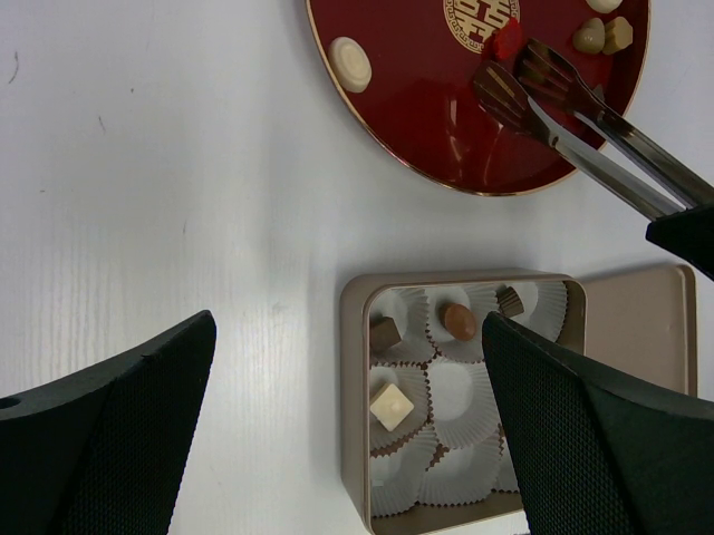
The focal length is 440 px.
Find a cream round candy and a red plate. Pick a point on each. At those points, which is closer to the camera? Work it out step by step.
Cream round candy: at (348, 58), depth ≈ 30.4 cm
Red plate: at (417, 106), depth ≈ 33.4 cm
Depths: 30.4 < 33.4
Closer: cream round candy
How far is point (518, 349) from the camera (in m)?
0.118
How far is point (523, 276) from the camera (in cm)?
32.1
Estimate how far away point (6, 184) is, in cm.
26.0
